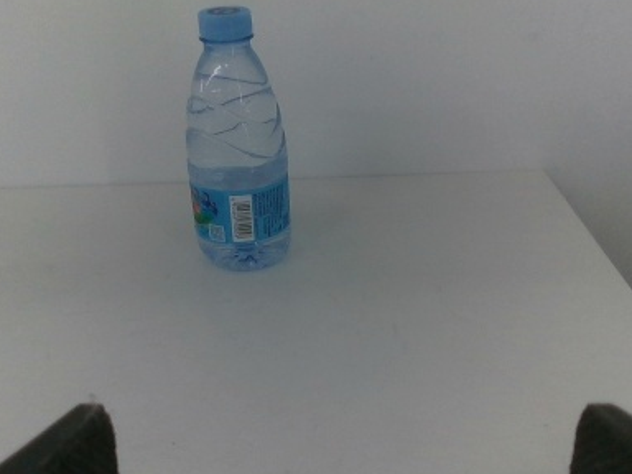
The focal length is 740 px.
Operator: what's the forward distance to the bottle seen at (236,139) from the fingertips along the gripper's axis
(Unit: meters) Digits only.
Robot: 0.360
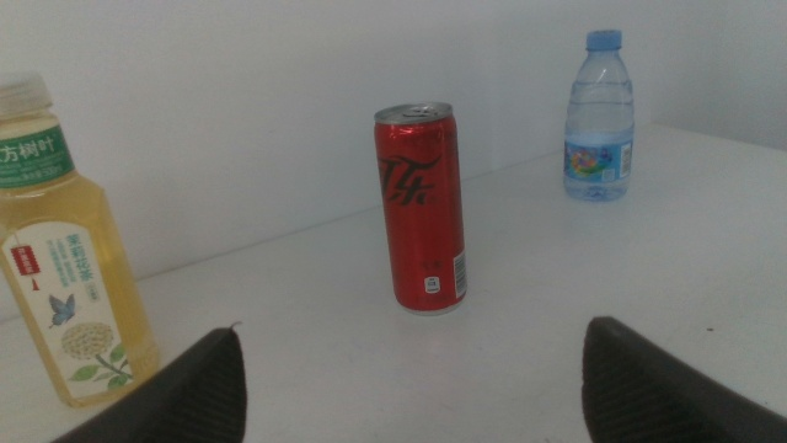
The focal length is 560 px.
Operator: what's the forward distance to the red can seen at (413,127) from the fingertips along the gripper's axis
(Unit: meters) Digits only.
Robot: 0.247
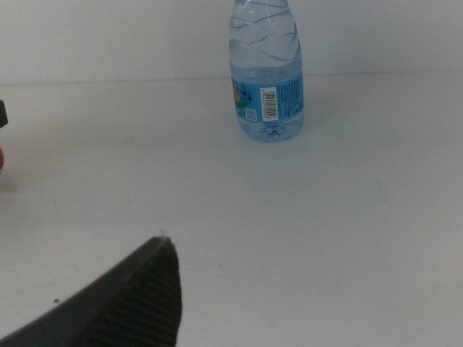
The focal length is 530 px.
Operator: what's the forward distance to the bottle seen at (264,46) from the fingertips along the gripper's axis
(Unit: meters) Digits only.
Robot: 0.360
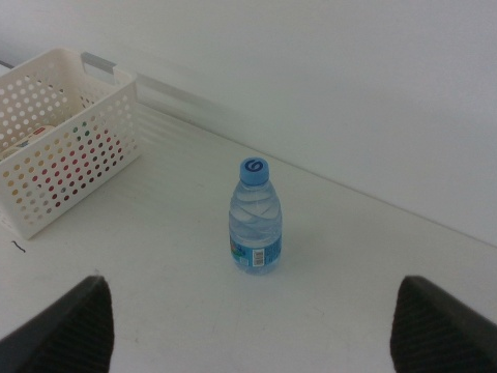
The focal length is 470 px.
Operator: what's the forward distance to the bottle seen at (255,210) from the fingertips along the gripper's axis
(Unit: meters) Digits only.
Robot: 0.379
